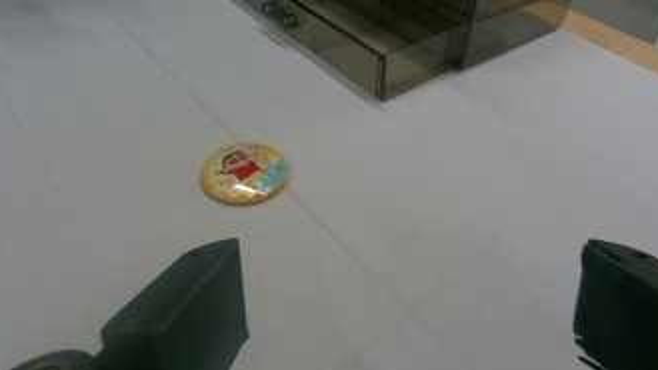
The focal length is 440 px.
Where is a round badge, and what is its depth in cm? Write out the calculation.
Position in the image: (243, 171)
Edge pixels: (201, 173), (287, 173)
Apparent size = 287 - 201 = 86 px
Physical size ≈ 4.4 cm
Distance = focal length × physical size / apparent size = 440 × 4.4 / 86 = 22.5 cm
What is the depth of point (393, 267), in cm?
20.1
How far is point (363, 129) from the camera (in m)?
0.265
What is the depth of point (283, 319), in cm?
18.1
